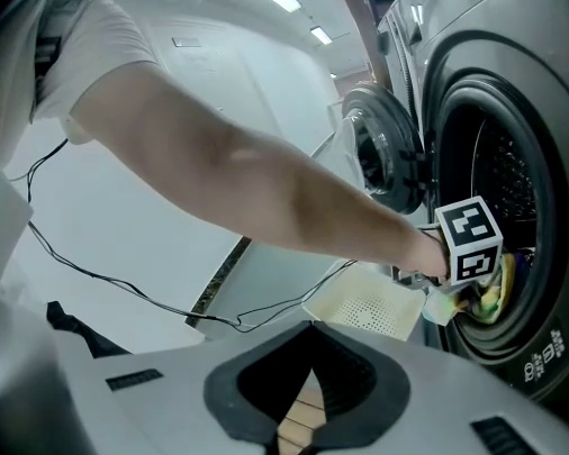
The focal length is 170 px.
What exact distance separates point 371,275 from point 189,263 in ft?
3.46

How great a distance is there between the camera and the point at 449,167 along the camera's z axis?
24.4cm

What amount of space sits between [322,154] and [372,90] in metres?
2.58

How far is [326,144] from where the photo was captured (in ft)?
10.49

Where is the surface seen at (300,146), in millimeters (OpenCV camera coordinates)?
(211, -1190, 2360)

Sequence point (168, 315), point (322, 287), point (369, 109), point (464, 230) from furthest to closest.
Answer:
point (168, 315) → point (322, 287) → point (369, 109) → point (464, 230)

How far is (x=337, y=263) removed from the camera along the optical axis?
65.5 cm

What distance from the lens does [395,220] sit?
0.528 feet

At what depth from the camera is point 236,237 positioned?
136.7 centimetres

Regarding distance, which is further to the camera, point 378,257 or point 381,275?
point 381,275

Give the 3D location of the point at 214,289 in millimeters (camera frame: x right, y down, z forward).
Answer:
(-499, 420, 1118)

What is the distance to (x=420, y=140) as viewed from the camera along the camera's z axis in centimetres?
30.4

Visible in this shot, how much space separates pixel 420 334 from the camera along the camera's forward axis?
387mm

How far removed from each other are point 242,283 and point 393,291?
0.92 meters

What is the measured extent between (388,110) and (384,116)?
0.02 m

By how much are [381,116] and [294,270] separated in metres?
0.85

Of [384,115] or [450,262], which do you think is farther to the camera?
[384,115]

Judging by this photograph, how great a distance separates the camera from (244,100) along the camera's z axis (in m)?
1.54

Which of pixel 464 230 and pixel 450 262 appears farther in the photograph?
pixel 450 262

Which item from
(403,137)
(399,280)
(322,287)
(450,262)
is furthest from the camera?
(322,287)

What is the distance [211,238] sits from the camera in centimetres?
119.4

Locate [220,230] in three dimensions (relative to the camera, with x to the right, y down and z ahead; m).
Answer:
(-0.478, 0.022, 1.263)

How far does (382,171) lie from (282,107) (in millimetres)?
2225
